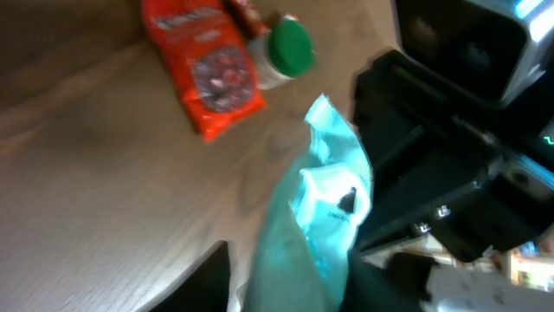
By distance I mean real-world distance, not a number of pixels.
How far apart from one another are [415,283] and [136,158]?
347 millimetres

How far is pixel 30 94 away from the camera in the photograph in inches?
9.23

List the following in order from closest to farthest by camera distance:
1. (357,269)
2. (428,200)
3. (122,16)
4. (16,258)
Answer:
(357,269) < (428,200) < (16,258) < (122,16)

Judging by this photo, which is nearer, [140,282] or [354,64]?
[140,282]

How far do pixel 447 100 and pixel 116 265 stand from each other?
297 millimetres

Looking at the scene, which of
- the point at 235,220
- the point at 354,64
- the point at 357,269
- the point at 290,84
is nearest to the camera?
the point at 357,269

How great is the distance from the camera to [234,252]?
352mm

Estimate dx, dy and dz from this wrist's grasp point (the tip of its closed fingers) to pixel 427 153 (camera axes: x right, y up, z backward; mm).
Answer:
(61, 35, -18)

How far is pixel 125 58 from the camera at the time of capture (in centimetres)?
28.9

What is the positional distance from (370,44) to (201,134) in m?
0.506

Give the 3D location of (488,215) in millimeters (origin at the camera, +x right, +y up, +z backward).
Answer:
(94, -26, -124)

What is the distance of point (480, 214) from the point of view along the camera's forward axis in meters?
0.128

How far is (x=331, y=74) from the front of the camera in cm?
53.8

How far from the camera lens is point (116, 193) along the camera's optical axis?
270 mm

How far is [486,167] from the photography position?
10.5 centimetres

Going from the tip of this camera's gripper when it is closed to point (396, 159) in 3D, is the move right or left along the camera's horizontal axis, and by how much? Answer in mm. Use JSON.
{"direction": "right", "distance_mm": 49}

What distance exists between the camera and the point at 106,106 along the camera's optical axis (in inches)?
10.72

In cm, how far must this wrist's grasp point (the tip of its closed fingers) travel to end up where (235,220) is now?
27.2

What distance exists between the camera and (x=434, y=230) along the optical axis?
0.140 metres

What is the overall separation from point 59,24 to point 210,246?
26.7 centimetres

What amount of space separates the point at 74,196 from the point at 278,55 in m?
0.248

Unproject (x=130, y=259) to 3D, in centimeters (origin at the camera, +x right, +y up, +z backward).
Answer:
(-14.5, -10.0, -27.2)

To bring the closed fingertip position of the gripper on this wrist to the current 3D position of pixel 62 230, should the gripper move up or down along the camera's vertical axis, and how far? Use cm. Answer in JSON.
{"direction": "down", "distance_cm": 3.0}

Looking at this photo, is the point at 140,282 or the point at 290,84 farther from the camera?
the point at 290,84

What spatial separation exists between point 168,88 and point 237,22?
15.1 centimetres

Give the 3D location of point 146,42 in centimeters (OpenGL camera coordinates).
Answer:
(-14.5, 12.5, -30.5)

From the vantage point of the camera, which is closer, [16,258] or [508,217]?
[508,217]
